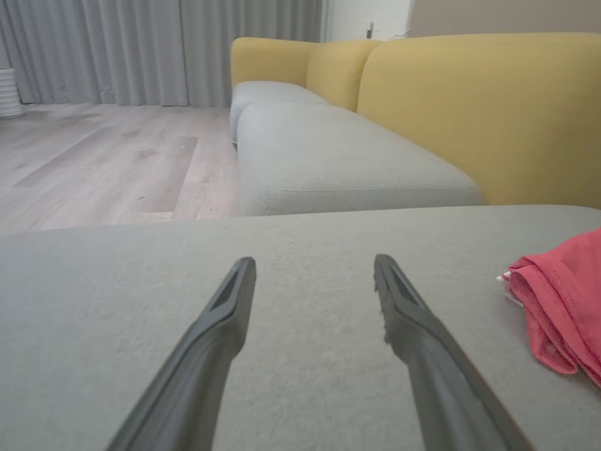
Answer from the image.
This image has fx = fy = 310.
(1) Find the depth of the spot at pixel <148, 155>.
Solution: 183.9 cm
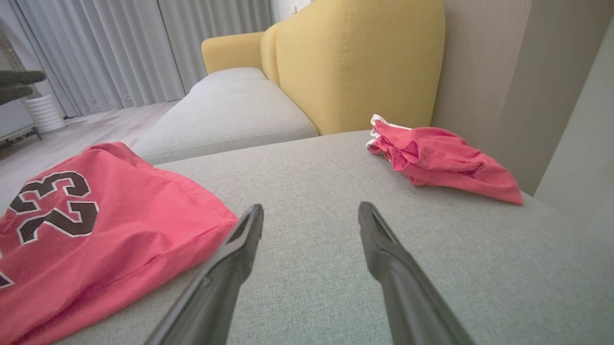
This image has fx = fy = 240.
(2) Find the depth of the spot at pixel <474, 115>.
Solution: 57.4 cm
